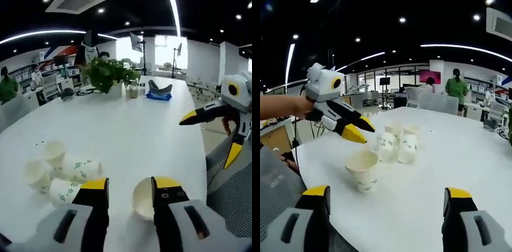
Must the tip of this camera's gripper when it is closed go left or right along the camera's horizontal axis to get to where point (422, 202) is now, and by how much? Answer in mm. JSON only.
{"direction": "right", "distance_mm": 73}

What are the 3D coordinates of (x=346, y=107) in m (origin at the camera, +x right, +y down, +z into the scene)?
(-0.093, -0.044, 0.247)

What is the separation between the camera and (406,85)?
487.0 cm

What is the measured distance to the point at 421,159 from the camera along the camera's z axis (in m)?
0.357

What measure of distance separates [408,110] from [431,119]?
0.362 m

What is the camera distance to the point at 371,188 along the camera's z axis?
224mm

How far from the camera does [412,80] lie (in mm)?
5417

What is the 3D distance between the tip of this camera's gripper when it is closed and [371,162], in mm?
128

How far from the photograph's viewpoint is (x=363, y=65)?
546.3 cm

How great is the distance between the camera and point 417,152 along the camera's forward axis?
0.402 m

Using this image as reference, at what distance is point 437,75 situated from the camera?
8.810ft

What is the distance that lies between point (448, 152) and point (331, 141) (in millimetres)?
543

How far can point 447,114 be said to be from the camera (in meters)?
1.007

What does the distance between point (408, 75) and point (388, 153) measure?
5.936 metres

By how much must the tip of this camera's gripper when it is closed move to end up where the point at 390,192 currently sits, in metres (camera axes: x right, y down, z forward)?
(-0.002, 0.096, 0.112)

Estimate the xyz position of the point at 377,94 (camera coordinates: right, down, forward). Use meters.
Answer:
(-0.441, -1.606, 5.519)

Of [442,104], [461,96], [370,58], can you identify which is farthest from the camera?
[370,58]

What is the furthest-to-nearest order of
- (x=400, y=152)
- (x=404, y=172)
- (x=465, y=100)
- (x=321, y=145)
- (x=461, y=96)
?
(x=465, y=100) → (x=461, y=96) → (x=321, y=145) → (x=400, y=152) → (x=404, y=172)

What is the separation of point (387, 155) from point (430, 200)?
0.194 metres

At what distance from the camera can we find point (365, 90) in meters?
5.466

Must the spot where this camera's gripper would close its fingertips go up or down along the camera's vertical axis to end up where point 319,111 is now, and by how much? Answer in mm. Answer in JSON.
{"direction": "up", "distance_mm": 99}

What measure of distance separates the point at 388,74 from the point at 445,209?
6.269 m

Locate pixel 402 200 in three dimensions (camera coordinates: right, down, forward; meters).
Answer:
(0.037, 0.170, 0.211)

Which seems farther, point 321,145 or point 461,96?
point 461,96

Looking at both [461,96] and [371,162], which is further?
[461,96]

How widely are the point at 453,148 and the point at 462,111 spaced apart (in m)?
2.398

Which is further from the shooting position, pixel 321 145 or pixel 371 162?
pixel 321 145
